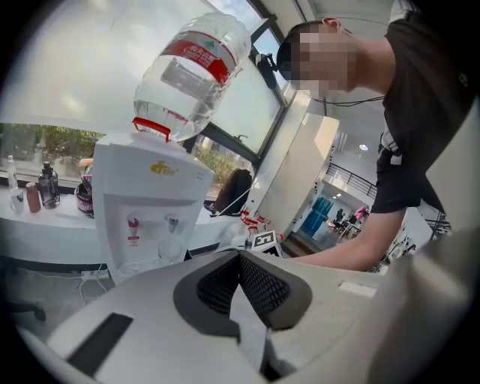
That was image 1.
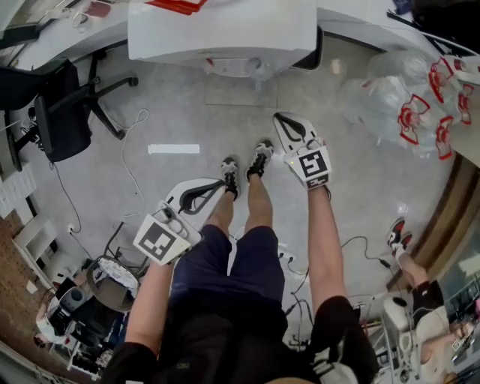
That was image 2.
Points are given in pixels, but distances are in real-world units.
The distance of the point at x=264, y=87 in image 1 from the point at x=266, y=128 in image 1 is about four hundred seventy-five millimetres.
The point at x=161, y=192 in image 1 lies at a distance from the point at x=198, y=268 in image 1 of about two hundred sixty millimetres.
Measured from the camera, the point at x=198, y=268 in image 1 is sixty-eight millimetres away.
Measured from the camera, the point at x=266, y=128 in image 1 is one thousand two hundred fifty-five millimetres away.
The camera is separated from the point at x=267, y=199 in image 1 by one thousand three hundred thirty-one millimetres.
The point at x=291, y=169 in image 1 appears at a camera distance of one thousand two hundred millimetres.
